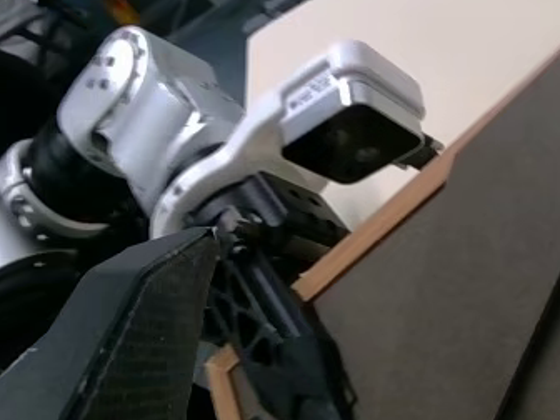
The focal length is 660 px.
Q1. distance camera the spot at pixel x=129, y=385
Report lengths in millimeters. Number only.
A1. 72

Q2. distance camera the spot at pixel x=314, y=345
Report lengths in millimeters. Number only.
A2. 194

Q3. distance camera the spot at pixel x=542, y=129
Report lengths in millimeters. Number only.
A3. 175

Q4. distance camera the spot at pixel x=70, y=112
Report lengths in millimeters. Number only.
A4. 328

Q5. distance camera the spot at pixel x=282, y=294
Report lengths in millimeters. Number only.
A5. 211

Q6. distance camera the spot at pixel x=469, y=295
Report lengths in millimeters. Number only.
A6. 170

